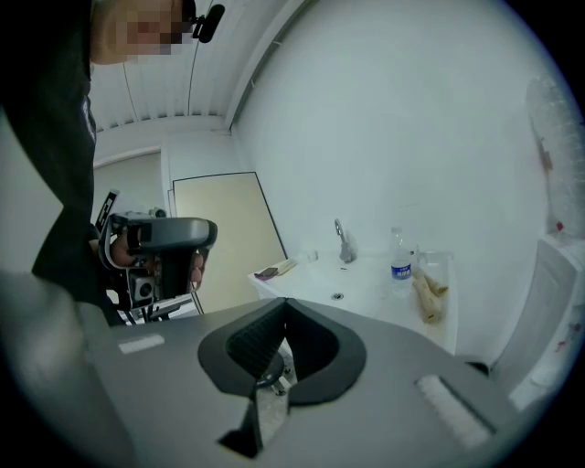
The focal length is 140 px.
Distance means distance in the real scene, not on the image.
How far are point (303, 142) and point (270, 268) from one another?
936 millimetres

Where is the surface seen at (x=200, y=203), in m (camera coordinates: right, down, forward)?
(-0.852, -0.261, 1.154)

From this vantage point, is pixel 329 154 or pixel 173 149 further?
pixel 173 149

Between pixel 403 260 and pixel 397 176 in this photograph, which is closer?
pixel 403 260

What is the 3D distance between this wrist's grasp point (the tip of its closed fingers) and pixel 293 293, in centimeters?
78.1

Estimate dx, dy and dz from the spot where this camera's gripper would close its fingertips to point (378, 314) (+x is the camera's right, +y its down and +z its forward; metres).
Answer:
(0.261, 0.190, 0.217)

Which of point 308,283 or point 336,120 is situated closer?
point 336,120

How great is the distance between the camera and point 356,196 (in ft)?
2.26

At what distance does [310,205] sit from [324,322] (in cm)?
95.0

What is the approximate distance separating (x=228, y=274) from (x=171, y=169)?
1441 millimetres

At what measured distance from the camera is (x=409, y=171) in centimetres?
45.4

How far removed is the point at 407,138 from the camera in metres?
0.41

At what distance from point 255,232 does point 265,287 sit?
0.76 meters

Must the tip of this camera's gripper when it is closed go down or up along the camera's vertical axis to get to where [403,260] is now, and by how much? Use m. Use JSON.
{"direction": "down", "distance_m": 0.033}

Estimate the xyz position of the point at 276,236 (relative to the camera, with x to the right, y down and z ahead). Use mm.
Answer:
(-154, 56, 1446)

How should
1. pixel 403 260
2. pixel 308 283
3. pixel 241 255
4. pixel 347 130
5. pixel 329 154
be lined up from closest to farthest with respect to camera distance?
pixel 403 260 → pixel 347 130 → pixel 329 154 → pixel 308 283 → pixel 241 255

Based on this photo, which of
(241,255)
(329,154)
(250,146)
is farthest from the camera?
(250,146)

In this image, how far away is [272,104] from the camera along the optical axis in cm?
100.2

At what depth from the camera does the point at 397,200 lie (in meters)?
0.53

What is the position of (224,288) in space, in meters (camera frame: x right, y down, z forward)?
(-0.582, 0.501, 1.087)

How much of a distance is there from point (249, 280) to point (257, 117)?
161.6 cm

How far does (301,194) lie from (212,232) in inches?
37.04

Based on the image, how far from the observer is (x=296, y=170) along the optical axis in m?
1.00

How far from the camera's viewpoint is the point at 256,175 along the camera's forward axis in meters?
1.52

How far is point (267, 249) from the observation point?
4.479 ft

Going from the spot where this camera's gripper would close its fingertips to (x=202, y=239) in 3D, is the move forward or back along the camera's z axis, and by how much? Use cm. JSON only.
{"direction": "forward", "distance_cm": 3.1}

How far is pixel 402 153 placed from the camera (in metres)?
0.45
